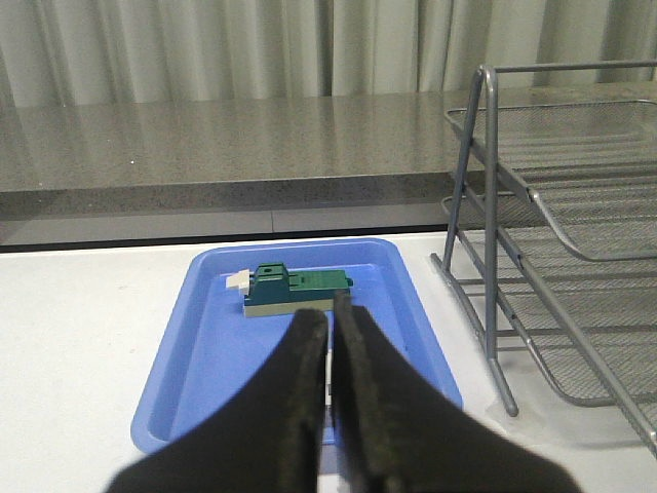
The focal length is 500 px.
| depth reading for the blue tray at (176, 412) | 43cm |
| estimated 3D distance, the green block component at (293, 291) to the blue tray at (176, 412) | 17cm |
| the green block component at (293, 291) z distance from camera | 55cm |
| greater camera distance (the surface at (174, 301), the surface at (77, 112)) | the surface at (77, 112) |
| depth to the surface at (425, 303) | 58cm |
